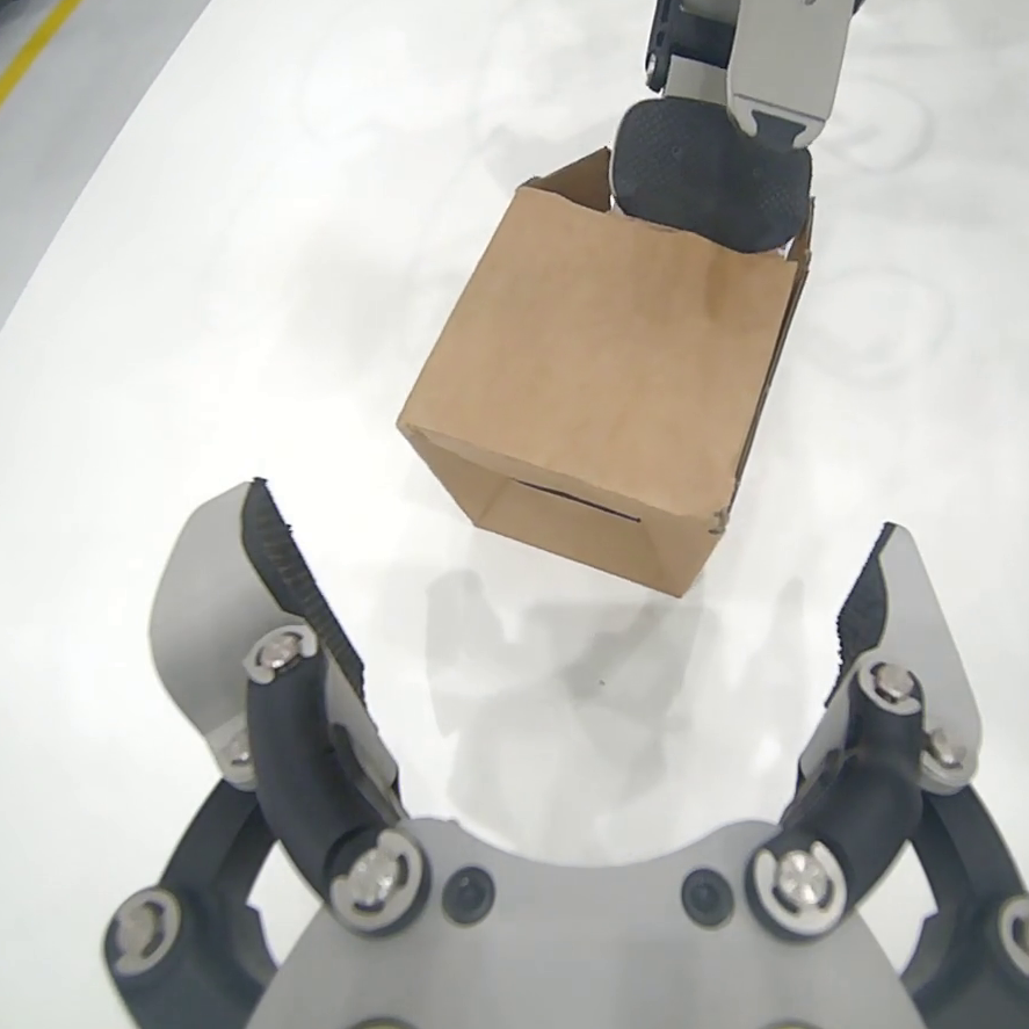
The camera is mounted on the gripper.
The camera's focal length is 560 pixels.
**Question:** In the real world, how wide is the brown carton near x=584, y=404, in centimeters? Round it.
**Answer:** Roughly 8 cm

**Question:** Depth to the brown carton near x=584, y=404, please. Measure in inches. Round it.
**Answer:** Roughly 5 in

